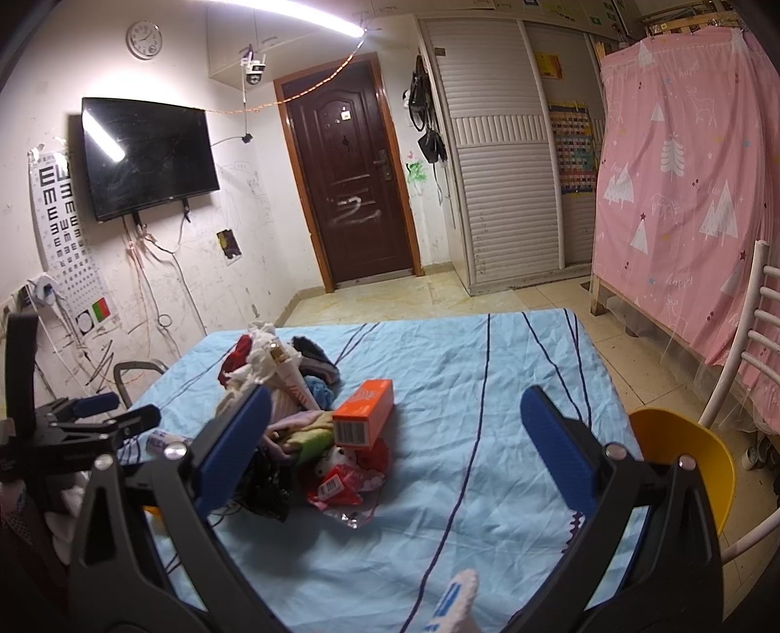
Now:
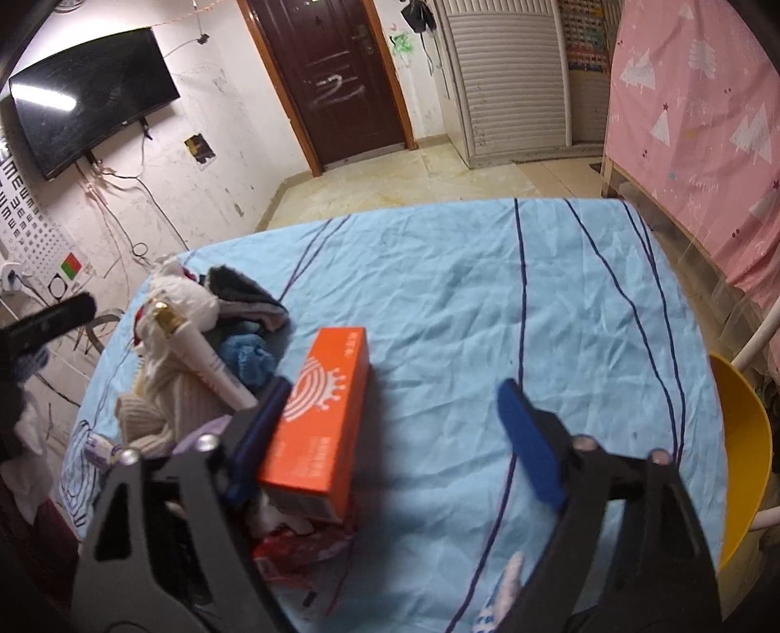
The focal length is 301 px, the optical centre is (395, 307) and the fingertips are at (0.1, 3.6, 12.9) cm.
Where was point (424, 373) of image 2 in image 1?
[427, 405]
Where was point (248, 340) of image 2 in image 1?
[319, 381]
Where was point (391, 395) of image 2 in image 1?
[407, 416]
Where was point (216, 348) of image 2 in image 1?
[303, 378]
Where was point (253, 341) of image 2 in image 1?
[321, 382]
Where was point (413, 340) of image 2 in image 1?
[420, 389]
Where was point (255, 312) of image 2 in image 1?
[322, 368]
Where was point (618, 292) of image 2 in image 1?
[547, 361]
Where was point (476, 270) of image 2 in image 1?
[459, 355]
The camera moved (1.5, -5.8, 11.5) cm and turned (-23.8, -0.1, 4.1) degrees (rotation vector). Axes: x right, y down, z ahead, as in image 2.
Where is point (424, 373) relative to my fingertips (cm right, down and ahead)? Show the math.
In image 1: (427, 405)
Lens distortion: small
Corrected for the turn = (427, 405) rotated by (23.8, 0.1, -4.1) degrees = (428, 274)
Shift in y = 274 - 373 = -99 px
Pixels from centre = 274 - 307 = -33 px
Depth = (focal length * move down - pixels from centre * move ahead) / shift = (301 * (-5.8) - (-33) * 11.5) / (-99) = (-1745.8 - (-379.5)) / (-99) = -1366.3 / (-99) = 13.8 cm
Right of the camera = (x - centre x) * depth / focal length = (424 - 395) * 13.8 / 301 = 1.3 cm
Down from the camera = (y - centre y) * depth / focal length = (373 - 307) * 13.8 / 301 = 3.0 cm
From the fingertips = (right, down, depth) - fingertips = (1.3, 3.0, 13.8) - (0.1, 3.6, 12.9) = (1.2, -0.6, 0.9) cm
Would closing now pinch that exact spot? maybe
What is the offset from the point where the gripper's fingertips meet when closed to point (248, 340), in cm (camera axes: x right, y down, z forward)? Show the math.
In image 1: (319, 381)
Lens distortion: small
Corrected for the turn = (319, 381) rotated by (23.8, 0.1, -4.1) degrees = (322, 259)
Shift in y = 259 - 340 = -81 px
Pixels from centre = 259 - 307 = -48 px
Depth = (focal length * move down - pixels from centre * move ahead) / shift = (301 * (-5.8) - (-48) * 11.5) / (-81) = (-1745.8 - (-552)) / (-81) = -1193.8 / (-81) = 14.7 cm
Right of the camera ~ -7.8 cm
Down from the camera ~ 1.8 cm
From the fingertips = (right, down, depth) - fingertips = (-7.8, 1.8, 14.7) - (0.1, 3.6, 12.9) = (-7.9, -1.8, 1.8) cm
Would closing now pinch that exact spot? no
